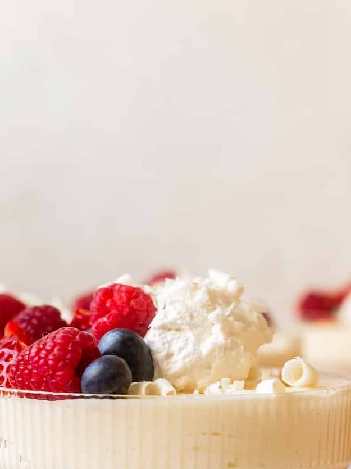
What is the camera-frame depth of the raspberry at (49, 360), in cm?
66.7
